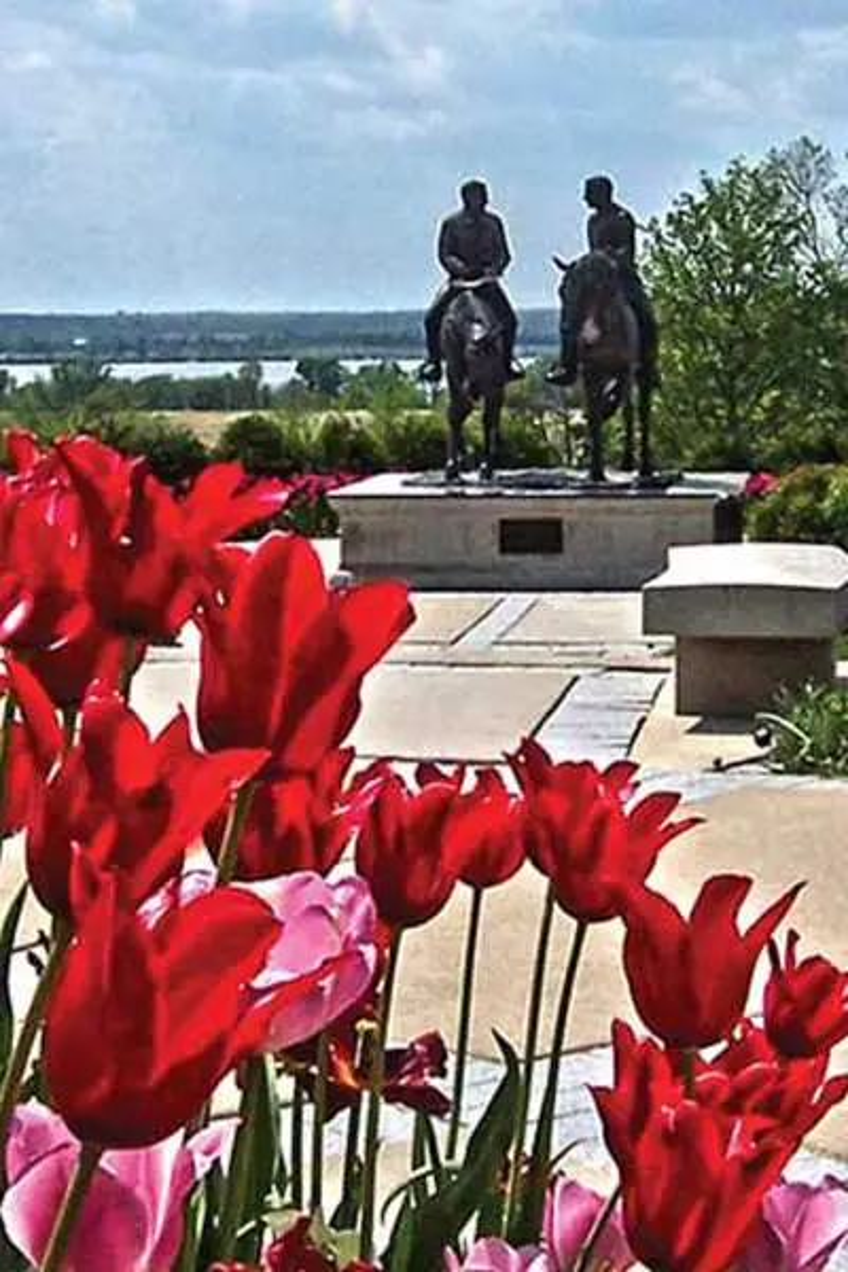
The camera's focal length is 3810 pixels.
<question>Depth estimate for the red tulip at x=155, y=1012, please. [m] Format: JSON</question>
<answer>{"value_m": 1.25}</answer>
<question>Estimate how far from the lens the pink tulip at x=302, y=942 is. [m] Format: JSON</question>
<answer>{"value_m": 1.30}</answer>
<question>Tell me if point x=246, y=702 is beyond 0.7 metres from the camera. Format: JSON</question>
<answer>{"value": true}</answer>
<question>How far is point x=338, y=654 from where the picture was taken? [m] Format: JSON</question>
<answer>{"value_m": 1.32}</answer>
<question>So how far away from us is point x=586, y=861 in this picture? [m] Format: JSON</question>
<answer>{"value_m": 1.38}</answer>
